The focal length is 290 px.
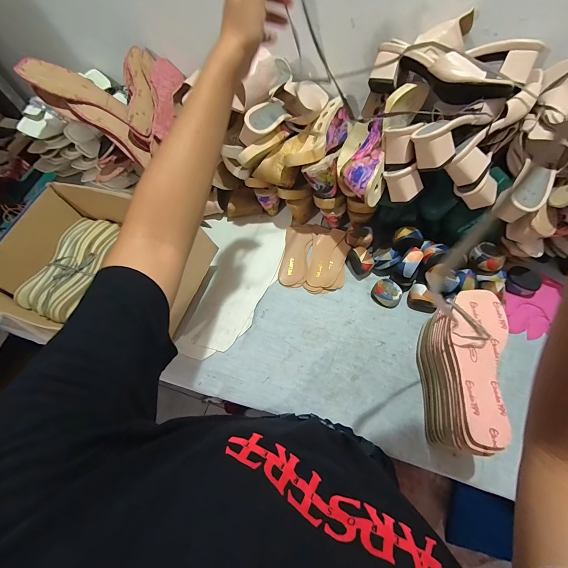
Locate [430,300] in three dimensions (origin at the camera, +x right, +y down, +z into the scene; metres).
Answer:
(0.302, 0.034, 0.611)

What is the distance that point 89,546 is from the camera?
0.480 ft

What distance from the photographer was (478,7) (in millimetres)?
488

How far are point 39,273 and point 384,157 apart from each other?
2.438 ft

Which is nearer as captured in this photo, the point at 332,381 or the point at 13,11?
the point at 332,381

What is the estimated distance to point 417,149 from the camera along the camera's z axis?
1.671 feet

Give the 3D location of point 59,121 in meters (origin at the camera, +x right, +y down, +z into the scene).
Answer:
(-0.560, -0.406, 0.738)

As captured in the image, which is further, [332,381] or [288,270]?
[288,270]

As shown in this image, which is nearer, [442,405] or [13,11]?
[442,405]

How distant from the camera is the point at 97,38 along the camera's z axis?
80.7cm

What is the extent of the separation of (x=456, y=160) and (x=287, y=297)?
41.2 cm

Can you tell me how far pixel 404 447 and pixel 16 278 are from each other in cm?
83.9

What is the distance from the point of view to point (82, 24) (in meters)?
0.78

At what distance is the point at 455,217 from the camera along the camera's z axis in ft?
1.98

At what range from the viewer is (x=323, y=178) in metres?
0.59

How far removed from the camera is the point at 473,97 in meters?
0.50

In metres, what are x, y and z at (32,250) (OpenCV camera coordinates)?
(-0.540, -0.073, 0.633)

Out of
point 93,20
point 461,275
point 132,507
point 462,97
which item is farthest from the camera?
point 93,20

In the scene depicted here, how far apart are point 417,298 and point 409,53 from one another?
0.45 metres

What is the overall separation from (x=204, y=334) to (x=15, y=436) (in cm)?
49.1

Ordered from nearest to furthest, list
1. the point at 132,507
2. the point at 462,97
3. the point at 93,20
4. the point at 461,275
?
the point at 132,507, the point at 462,97, the point at 461,275, the point at 93,20

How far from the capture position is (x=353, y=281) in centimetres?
68.6
